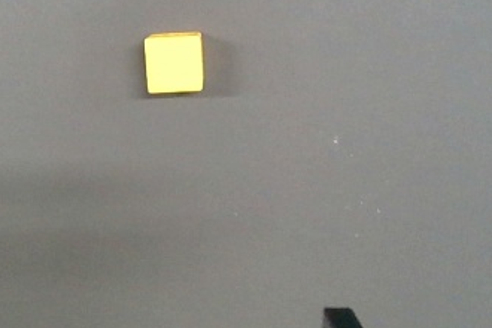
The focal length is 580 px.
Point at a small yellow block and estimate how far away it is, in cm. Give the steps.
Pixel: (173, 54)
Opposite edges: (172, 34), (176, 93)
Span in the image = √((176 − 172)² + (93 − 34)²) = 59 px
Actual span ≈ 5.4 cm
Distance from the camera = focal length × actual span / span in the image = 580 × 5.4 / 59 = 53.1 cm
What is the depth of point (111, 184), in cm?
60.1
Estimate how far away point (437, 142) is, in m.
0.575
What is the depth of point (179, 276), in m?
0.619
